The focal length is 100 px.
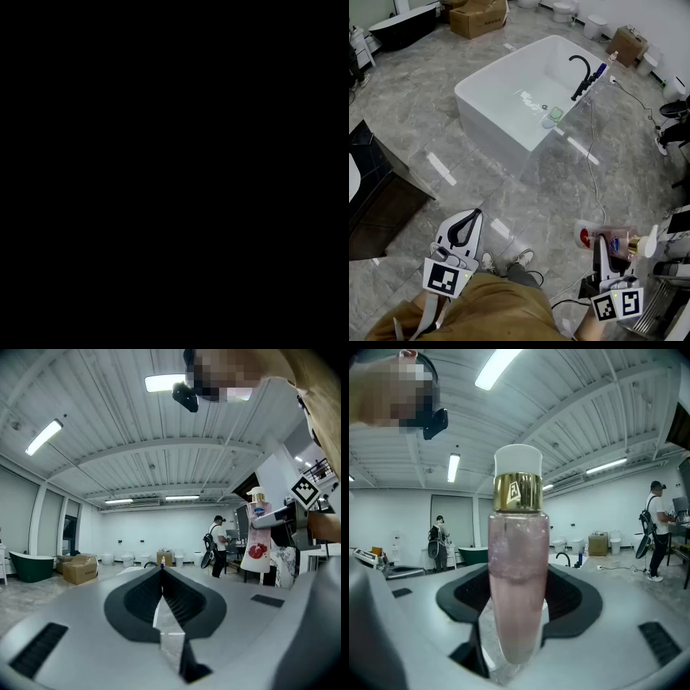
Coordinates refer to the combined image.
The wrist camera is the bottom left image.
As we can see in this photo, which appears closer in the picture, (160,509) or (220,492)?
(220,492)

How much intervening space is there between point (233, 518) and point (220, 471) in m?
2.872

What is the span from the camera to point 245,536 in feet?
8.566

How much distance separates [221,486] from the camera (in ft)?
10.365

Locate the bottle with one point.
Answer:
[257, 536]

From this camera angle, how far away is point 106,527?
14.425 feet

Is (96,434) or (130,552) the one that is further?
(130,552)

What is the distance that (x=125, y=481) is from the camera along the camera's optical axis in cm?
279.0

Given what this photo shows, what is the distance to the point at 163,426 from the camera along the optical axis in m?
1.310

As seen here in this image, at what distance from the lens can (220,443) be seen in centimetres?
152.1

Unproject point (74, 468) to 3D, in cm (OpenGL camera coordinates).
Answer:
(-215.5, 117.8, -154.3)

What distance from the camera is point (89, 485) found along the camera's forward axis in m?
2.596

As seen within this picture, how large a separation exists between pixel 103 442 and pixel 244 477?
3665mm

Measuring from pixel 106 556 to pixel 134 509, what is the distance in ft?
7.682

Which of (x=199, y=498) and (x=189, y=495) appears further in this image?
(x=199, y=498)

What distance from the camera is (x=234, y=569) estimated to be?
2.920 meters

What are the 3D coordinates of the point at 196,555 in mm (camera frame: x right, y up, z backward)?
(1035, -1443, -3868)

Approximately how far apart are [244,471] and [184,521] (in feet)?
9.693
